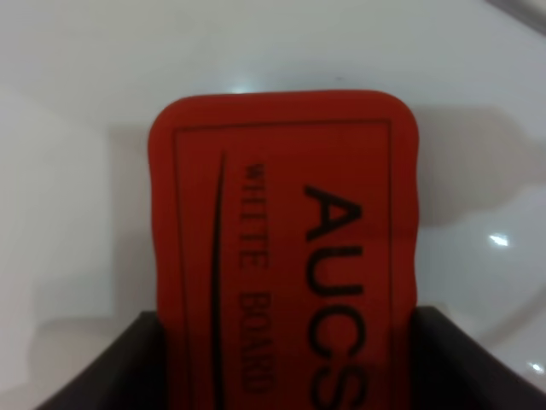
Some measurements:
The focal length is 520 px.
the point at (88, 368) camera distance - 3.7 inches
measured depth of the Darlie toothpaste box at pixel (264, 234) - can't see any Darlie toothpaste box
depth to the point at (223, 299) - 4.3 inches
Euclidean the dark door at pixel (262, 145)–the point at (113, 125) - dark door not found
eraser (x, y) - (281, 214)
